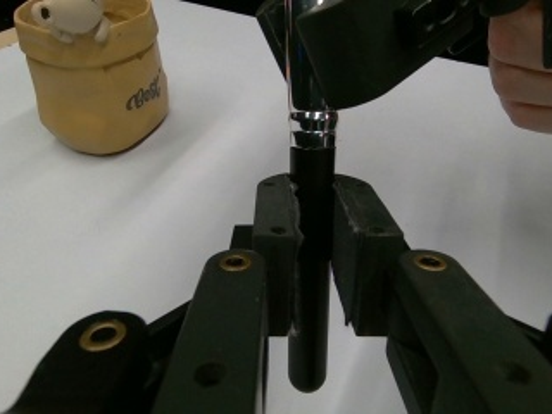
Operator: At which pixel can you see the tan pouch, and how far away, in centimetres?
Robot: column 97, row 81, 21.3 centimetres
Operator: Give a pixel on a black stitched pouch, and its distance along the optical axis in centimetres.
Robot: I can't tell, because I don't see any black stitched pouch.
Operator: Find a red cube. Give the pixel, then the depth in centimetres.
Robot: I can't spot any red cube.
